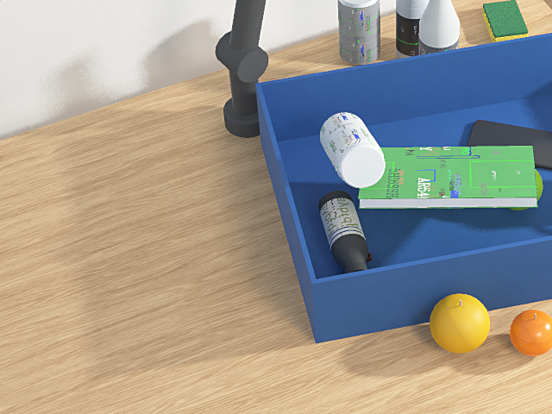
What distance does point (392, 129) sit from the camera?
2139mm

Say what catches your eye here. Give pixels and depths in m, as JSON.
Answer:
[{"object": "sponge", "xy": [504, 21], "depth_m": 2.273}, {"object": "book", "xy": [454, 178], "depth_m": 1.911}]

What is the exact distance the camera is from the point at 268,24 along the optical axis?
240.3cm

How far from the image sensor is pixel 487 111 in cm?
215.5

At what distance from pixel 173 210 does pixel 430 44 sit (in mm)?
454

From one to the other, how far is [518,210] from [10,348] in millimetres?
730

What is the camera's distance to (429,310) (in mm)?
1858

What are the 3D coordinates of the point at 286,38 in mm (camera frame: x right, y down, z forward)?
(19, -293, 2440)

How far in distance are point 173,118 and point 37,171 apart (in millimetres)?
228

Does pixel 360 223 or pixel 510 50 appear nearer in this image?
pixel 360 223

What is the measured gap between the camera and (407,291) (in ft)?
5.98

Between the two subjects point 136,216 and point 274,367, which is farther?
point 136,216

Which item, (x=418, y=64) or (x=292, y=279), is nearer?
(x=292, y=279)

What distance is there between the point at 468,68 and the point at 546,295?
15.75 inches

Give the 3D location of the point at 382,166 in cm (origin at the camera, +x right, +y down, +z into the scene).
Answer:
(14.3, -5.4, 188.6)

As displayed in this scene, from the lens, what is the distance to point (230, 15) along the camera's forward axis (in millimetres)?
2355

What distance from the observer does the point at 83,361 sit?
6.118 feet

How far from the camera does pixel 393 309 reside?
184.3cm
